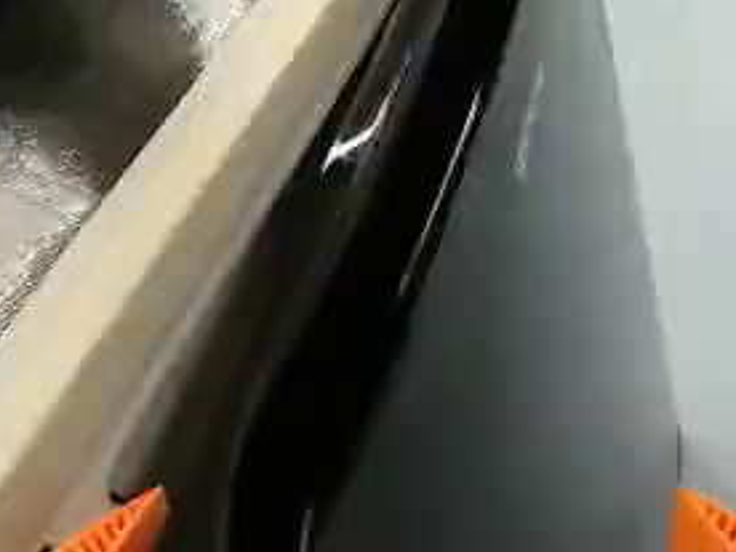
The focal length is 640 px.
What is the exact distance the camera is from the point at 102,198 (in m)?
0.26

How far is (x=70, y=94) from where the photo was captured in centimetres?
34.6

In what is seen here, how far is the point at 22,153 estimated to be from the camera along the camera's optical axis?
323 mm

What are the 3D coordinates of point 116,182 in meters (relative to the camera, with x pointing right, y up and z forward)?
(-0.096, 0.034, 0.263)

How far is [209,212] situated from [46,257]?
67 mm

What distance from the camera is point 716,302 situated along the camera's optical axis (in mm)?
961

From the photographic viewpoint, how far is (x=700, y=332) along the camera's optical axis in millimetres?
940

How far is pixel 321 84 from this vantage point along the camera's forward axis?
27.3 centimetres

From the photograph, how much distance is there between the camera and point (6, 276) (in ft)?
0.82

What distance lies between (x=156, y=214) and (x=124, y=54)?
0.16 metres

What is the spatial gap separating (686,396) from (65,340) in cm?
89.4

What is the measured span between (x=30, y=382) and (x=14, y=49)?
0.32 meters

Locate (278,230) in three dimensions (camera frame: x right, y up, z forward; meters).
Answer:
(-0.030, 0.015, 0.230)

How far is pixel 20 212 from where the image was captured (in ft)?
0.93

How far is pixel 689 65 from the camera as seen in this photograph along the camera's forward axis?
1362 millimetres

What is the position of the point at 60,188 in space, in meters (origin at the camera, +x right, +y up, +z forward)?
(-0.125, 0.034, 0.281)
